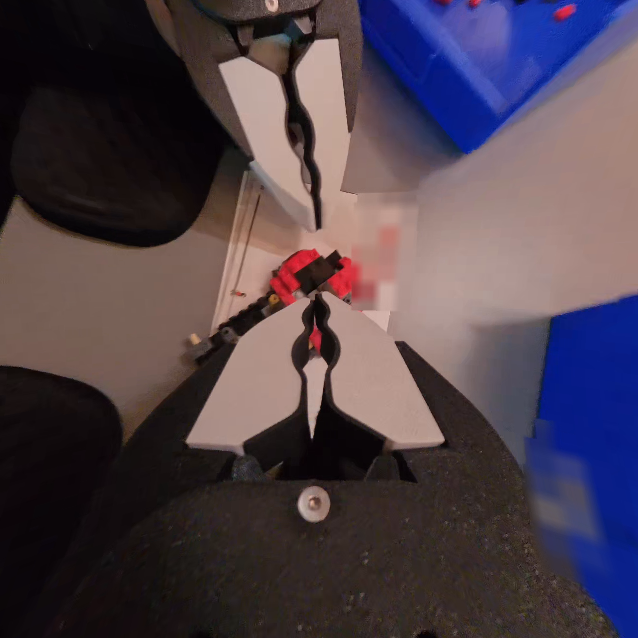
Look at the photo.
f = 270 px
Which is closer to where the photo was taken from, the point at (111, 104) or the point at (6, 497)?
The point at (6, 497) is in front.
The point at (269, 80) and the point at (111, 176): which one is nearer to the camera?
The point at (269, 80) is nearer.
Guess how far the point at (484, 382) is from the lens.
215 millimetres from the camera.
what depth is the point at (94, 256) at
Around 194 millimetres.
